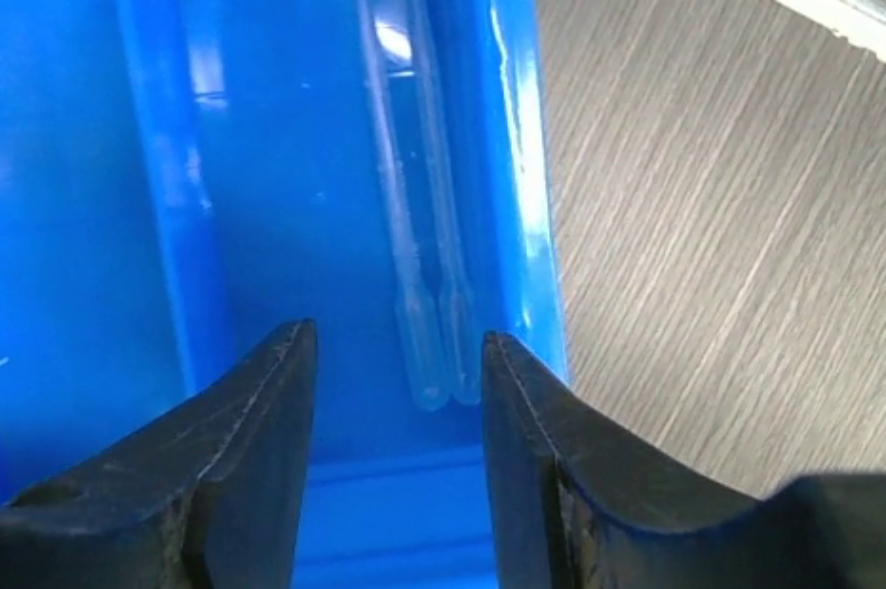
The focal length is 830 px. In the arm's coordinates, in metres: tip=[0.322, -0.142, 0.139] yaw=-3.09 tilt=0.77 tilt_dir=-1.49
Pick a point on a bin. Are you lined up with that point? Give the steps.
Bin: at (71, 63)
Spot straight below the gripper: (409, 268)
Error right in the picture ≈ -0.105 m
Error up in the picture ≈ 0.063 m
Picture right, in the arm's axes = (cos(yaw), sin(yaw)) = (cos(-3.09), sin(-3.09)) = (-0.999, -0.052)
Picture up, in the arm's axes = (-sin(yaw), cos(yaw)) = (0.052, -0.999)
Move = error right × picture right + error up × picture up = -0.105 × (-0.999, -0.052) + 0.063 × (0.052, -0.999) = (0.108, -0.057) m
Target = tip + move = (0.322, -0.142) + (0.108, -0.057) = (0.430, -0.199) m
Length of the move = √(0.108² + (-0.057)²) = 0.122 m
Lined up (within 0.02 m)? 0.122 ≥ 0.02, so no
